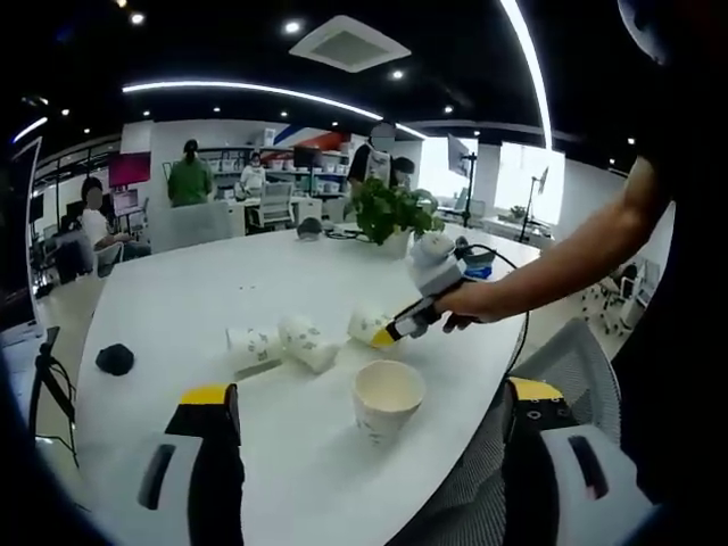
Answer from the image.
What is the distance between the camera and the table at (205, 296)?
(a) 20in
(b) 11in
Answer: a
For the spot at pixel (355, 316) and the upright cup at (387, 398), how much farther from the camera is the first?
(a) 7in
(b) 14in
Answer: a
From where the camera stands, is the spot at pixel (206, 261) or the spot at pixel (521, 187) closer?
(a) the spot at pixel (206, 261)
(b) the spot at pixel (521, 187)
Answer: a
